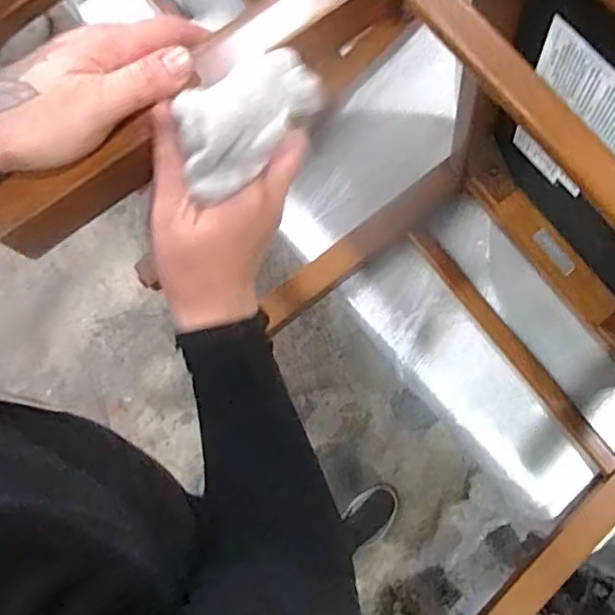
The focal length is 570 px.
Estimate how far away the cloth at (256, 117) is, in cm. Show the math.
Edges: (184, 167), (322, 87)
Actual span ≈ 8.8 cm
Span in the image = √((322 - 184)² + (167 - 87)²) = 160 px
Distance = focal length × actual span / span in the image = 570 × 8.8 / 160 = 31.4 cm
